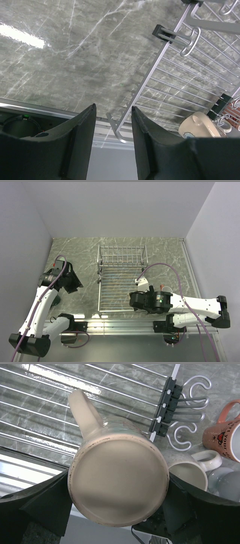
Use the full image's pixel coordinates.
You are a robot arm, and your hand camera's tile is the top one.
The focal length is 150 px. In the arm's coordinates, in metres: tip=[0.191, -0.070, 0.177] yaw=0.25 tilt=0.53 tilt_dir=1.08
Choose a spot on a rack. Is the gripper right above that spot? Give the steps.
Rack: pixel (180, 78)
Where the gripper would land: (85, 60)
Gap right in the image ≈ 0.244 m
Gap up in the image ≈ -0.075 m
Image right, in the arm's axes = (cos(yaw), sin(yaw)) = (cos(0.25), sin(0.25)) = (0.969, 0.247)
Image up, in the arm's axes = (-sin(yaw), cos(yaw)) = (-0.247, 0.969)
Move = gap right × image right + gap up × image up = 0.244 × (0.969, 0.247) + (-0.075) × (-0.247, 0.969) = (0.255, -0.012) m
New position = tip + move = (0.191, -0.070) + (0.255, -0.012) = (0.446, -0.082) m
Distance to move = √(0.255² + (-0.012)²) = 0.255 m
Lined up (within 0.02 m)? 0.255 ≥ 0.02, so no
